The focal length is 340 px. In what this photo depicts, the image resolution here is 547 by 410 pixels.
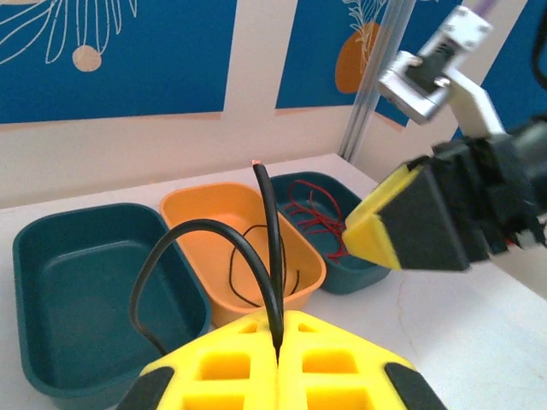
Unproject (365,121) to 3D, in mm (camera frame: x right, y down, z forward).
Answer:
(236, -214, 867)

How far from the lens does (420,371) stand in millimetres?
413

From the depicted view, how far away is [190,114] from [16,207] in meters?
0.307

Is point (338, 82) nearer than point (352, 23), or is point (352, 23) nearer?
point (352, 23)

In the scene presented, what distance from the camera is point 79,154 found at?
526mm

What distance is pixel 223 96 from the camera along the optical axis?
0.621 m

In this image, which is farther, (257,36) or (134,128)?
(257,36)

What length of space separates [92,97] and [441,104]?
1.581 feet

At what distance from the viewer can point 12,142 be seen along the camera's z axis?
1.523 ft

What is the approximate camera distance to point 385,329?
454mm

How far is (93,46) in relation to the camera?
45.7cm

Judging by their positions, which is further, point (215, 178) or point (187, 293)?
point (215, 178)

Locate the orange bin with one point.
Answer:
[201,214]

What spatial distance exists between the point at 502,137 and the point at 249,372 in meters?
0.166

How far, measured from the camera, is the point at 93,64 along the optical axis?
469mm

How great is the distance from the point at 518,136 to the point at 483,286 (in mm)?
479

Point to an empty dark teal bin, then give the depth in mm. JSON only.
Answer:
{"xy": [86, 283], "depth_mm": 415}

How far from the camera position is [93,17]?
1.441 feet

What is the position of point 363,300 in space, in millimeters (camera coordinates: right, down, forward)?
(131, 140, 490)

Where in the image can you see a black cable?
(272, 248)
